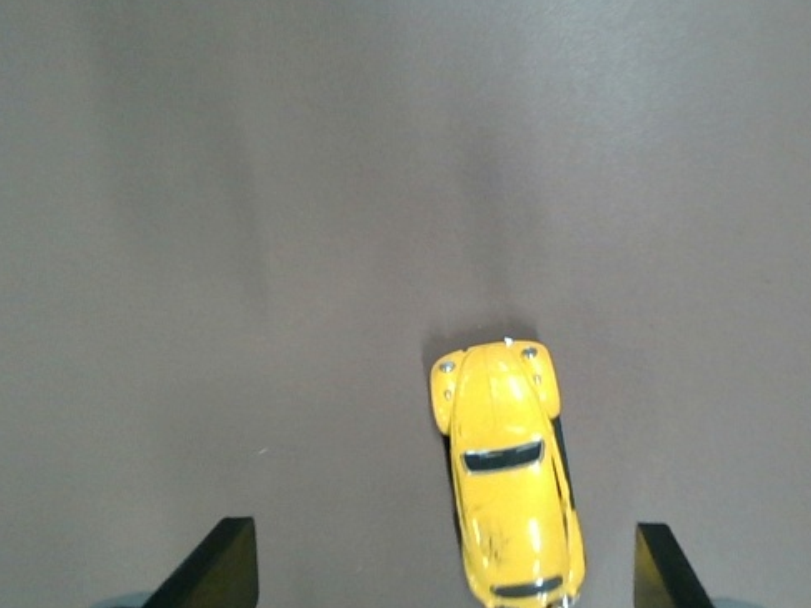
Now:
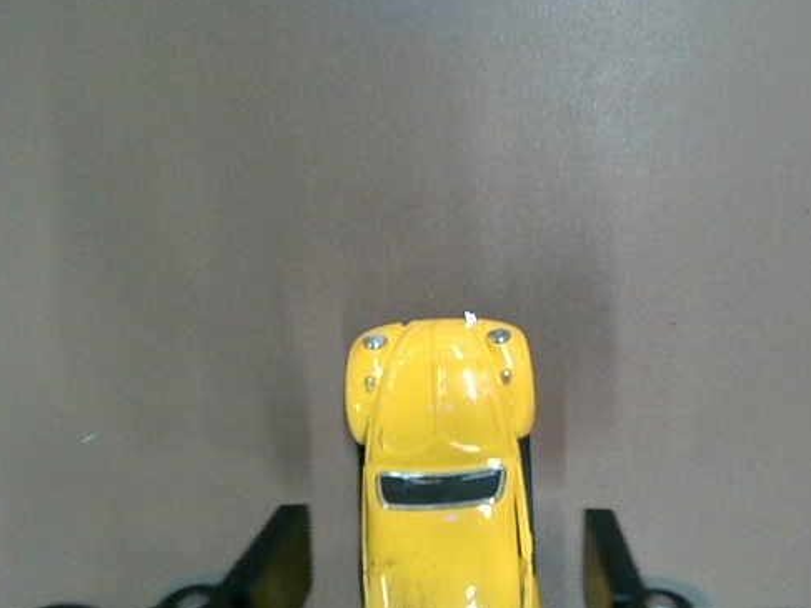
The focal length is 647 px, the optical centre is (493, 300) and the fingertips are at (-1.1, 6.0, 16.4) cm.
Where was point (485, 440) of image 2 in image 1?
[528, 423]
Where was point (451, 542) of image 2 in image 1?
[515, 491]
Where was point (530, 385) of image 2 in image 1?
[554, 383]
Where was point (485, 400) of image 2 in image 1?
[525, 397]
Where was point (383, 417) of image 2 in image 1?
[460, 416]
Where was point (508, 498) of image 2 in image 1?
[548, 460]
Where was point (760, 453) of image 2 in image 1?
[723, 410]
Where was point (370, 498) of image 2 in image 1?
[458, 469]
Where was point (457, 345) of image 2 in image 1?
[502, 362]
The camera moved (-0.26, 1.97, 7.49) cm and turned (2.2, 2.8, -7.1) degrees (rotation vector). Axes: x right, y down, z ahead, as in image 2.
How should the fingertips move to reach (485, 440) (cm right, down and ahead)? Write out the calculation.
Same point in image 1: (528, 423)
Lens distortion: small, but the point shifts too little to triangulate reliably
Estimated depth ~ 14.6 cm
Right of the camera = (x - centre x) * depth / focal length = (485 - 493) * 14.6 / 647 = -0.2 cm
Down from the camera = (y - centre y) * depth / focal length = (440 - 300) * 14.6 / 647 = 3.2 cm
From the fingertips = (right, down, depth) - fingertips = (-0.2, 3.2, 14.6) - (-1.1, 6.0, 16.4) = (0.9, -2.8, -1.8) cm
If I closed now, would that point be between the fingertips? no
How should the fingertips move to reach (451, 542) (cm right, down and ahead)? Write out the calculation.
Same point in image 1: (515, 491)
Lens distortion: small
With the camera's turn undone = (515, 491) rotated by (-2.2, -2.8, 7.1) degrees = (458, 518)
Disparity in y = 518 - 542 = -24 px
Pixels from centre = 518 - 300 = 218 px
Depth = (focal length * move down - pixels from centre * move ahead) / disparity = (647 * 1.97 - 218 * 7.49) / (-24) = (1274.59 - 1632.82) / (-24) = -358.23 / (-24) = 14.9 cm
Right of the camera = (x - centre x) * depth / focal length = (451 - 493) * 14.9 / 647 = -1.0 cm
Down from the camera = (y - centre y) * depth / focal length = (542 - 300) * 14.9 / 647 = 5.6 cm
From the fingertips = (right, down, depth) - fingertips = (-1.0, 5.6, 14.9) - (-1.1, 6.0, 16.4) = (0.1, -0.4, -1.5) cm
If I closed now, would that point be between the fingertips? yes
